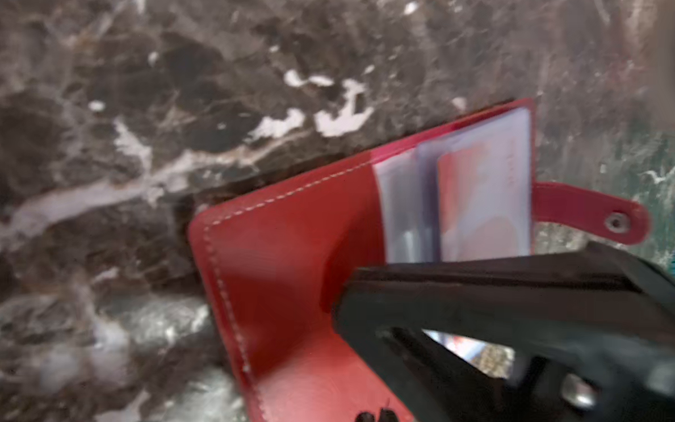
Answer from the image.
closer to camera: pixel (244, 242) or pixel (519, 62)? -> pixel (244, 242)
What's the range from the camera to pixel (65, 90)? -> approx. 8 cm
please estimate depth for pixel (243, 395) -> approx. 11 cm
Estimate depth: pixel (497, 163). -> approx. 16 cm
Which one's nearer, pixel (374, 407) or pixel (166, 358)? -> pixel (166, 358)
